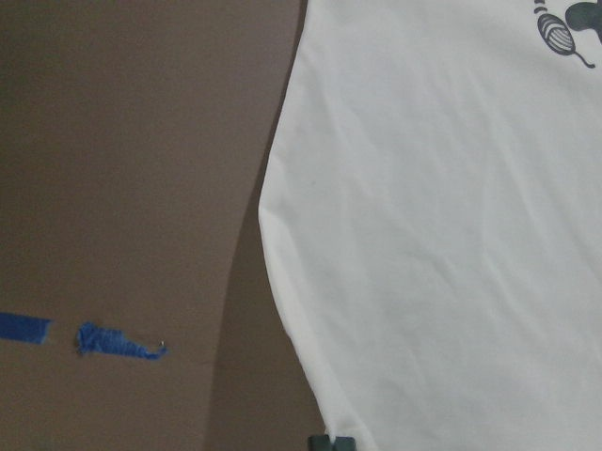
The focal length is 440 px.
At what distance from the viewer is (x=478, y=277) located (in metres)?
0.239

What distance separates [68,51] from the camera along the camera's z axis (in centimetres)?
19.4

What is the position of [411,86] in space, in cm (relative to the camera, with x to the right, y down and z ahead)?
(6.0, -7.8, 24.0)

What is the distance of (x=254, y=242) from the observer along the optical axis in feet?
0.680

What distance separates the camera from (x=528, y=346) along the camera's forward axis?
24.2 cm

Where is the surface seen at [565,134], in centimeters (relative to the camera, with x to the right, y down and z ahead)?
(16.3, -5.8, 26.9)

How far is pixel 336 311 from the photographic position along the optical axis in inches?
8.42

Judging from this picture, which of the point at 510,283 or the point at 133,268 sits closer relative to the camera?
the point at 133,268

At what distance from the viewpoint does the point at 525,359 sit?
240mm

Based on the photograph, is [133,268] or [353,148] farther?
[353,148]

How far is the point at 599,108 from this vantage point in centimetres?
28.0

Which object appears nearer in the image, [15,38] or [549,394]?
[15,38]

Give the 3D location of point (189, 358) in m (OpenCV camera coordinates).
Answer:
(-0.049, 0.058, 0.194)

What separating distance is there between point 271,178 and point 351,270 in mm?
60

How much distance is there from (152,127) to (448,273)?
0.166 meters

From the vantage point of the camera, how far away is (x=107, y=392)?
18.3 cm

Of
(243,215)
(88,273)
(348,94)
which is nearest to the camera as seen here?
(88,273)

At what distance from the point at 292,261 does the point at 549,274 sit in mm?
155

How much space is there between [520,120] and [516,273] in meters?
0.091

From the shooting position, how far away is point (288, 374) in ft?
0.671

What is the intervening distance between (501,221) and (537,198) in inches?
1.21

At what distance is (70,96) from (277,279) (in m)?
0.123

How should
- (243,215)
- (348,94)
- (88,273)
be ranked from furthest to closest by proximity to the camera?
(348,94)
(243,215)
(88,273)
